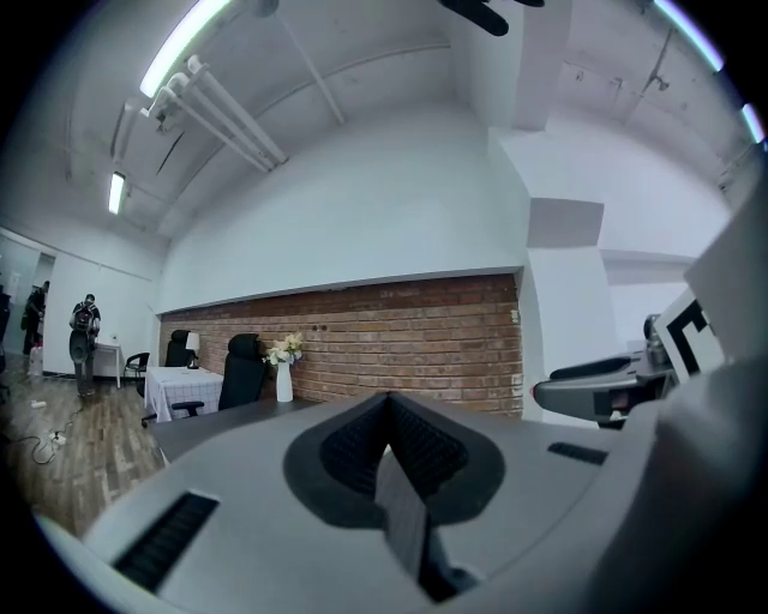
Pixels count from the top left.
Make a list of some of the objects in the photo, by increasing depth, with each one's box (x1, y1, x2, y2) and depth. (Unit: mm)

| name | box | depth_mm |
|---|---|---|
| white vase | [276, 362, 293, 402] | 929 |
| white flower bouquet | [263, 333, 302, 366] | 940 |
| black office chair | [172, 333, 266, 417] | 993 |

